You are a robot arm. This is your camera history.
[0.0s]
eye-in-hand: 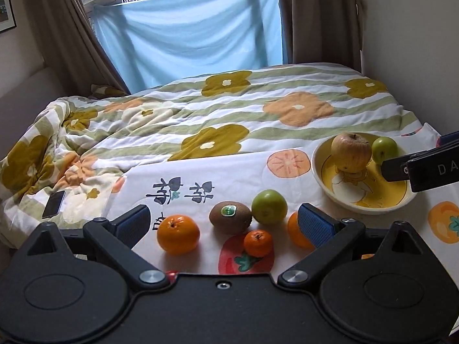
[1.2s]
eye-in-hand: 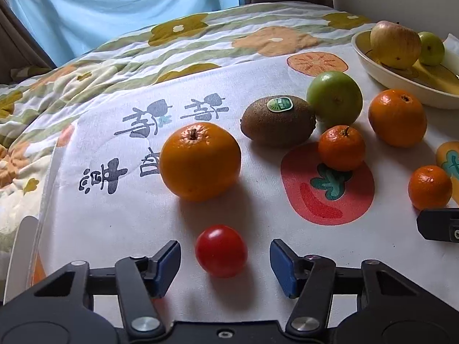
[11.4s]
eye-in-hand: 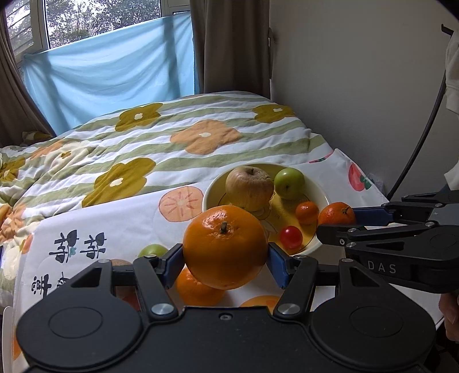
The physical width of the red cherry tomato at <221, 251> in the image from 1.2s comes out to 2.8 centimeters.
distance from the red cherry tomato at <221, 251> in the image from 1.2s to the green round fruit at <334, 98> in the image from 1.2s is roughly 16.2 centimeters
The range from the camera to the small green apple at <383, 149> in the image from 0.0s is 35.8 centimeters.
